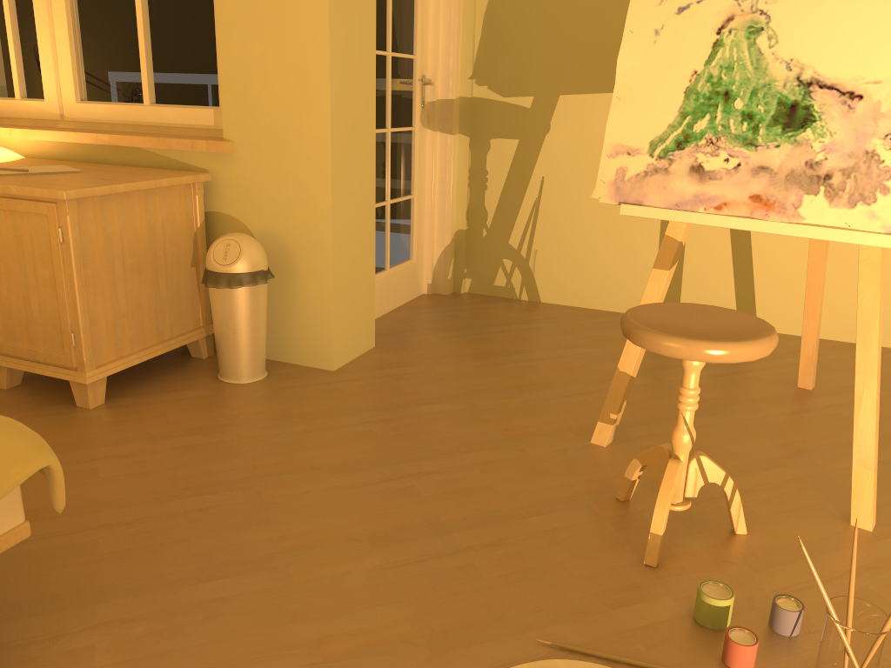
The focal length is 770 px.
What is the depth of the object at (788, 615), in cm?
158.6
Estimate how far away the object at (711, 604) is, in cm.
160.0
